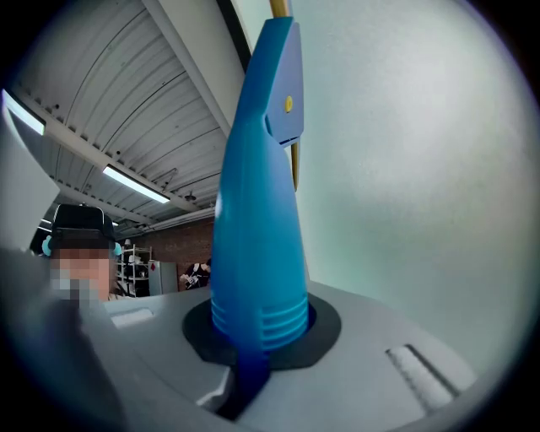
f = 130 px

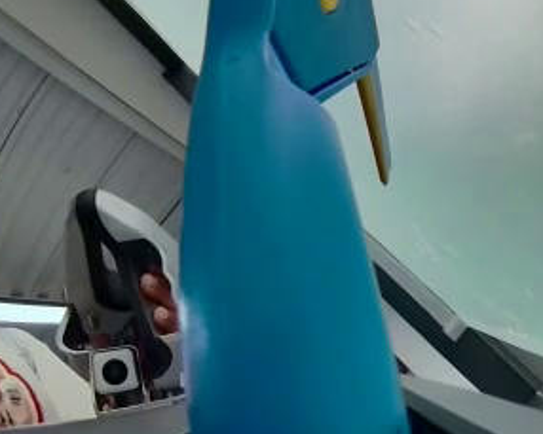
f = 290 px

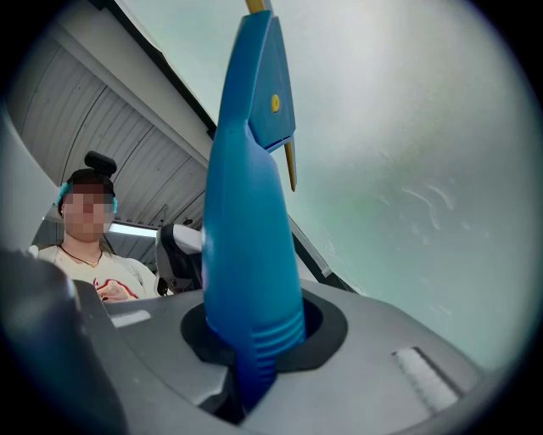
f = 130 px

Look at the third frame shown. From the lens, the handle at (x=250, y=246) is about 0.05 m away.
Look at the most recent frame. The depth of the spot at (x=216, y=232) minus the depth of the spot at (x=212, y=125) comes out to -1.23 m.
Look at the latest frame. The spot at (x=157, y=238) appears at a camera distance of 0.11 m.
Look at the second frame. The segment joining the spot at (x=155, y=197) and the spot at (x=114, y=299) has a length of 2.46 m.
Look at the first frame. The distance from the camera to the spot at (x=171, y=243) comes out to 2.93 m.
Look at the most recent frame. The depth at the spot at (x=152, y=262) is 2.93 m.
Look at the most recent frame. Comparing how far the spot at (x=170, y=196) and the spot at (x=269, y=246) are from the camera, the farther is the spot at (x=170, y=196).
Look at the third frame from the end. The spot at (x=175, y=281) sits 2.47 m from the camera.
